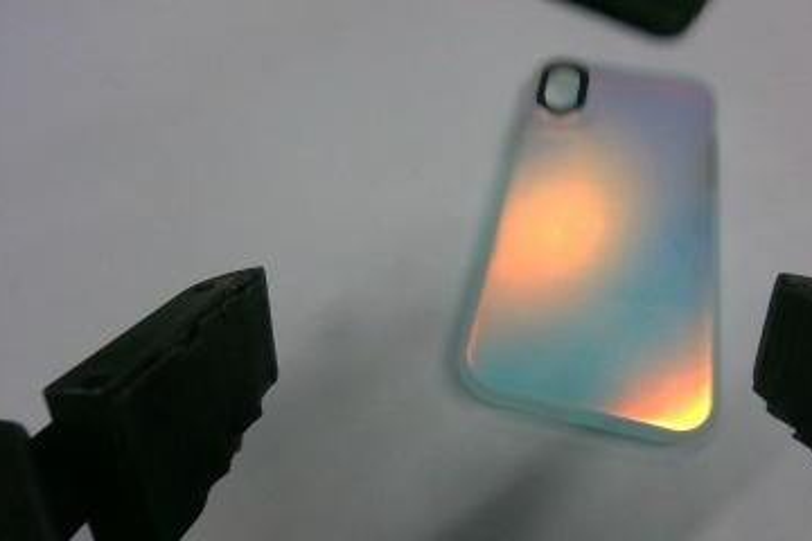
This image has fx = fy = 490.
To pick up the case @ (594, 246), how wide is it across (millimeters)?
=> 78 mm
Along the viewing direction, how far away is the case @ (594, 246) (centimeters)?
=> 17.3 cm
